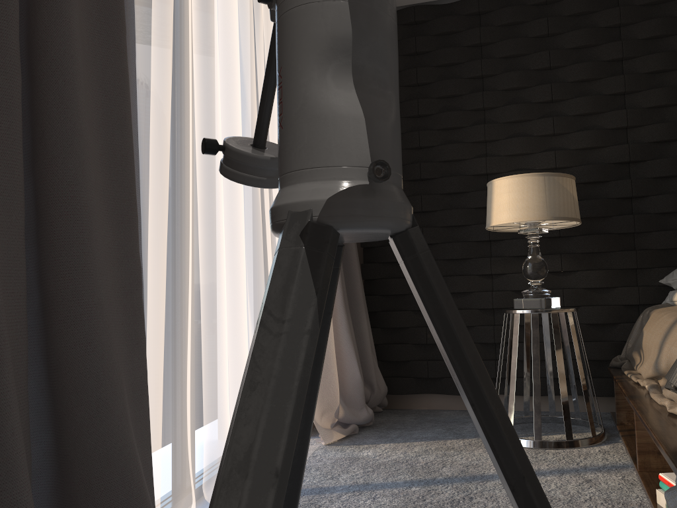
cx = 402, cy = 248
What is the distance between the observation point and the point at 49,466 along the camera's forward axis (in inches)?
34.8

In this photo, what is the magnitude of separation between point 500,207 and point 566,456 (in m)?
1.14

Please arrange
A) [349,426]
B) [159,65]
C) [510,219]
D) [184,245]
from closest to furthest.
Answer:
1. [159,65]
2. [184,245]
3. [510,219]
4. [349,426]

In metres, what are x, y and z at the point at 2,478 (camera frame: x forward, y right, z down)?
(0.69, -0.47, 0.27)

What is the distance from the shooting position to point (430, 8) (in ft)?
11.9

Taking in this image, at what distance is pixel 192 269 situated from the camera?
5.41 ft

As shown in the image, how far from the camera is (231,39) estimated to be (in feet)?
6.19

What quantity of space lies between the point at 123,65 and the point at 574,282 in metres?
2.74

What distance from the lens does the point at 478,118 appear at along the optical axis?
139 inches

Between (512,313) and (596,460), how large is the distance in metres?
0.73

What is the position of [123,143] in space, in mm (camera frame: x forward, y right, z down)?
(1031, -493, -186)

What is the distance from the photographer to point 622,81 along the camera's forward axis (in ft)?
10.8

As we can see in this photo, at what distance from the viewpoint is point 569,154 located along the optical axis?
3343 mm

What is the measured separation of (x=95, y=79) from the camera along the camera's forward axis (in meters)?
1.01

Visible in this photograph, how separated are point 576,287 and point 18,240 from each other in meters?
2.92

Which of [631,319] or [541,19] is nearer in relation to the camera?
[631,319]

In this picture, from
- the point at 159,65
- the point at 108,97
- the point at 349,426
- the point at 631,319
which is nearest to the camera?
the point at 108,97

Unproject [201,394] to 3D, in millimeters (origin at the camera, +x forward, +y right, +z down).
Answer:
(1658, -572, 417)

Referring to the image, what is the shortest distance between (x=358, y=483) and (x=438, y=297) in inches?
77.4

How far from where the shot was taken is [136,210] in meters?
1.04

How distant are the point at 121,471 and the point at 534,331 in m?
2.09

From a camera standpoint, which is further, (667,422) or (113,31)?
(667,422)

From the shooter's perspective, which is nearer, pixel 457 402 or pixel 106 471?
pixel 106 471
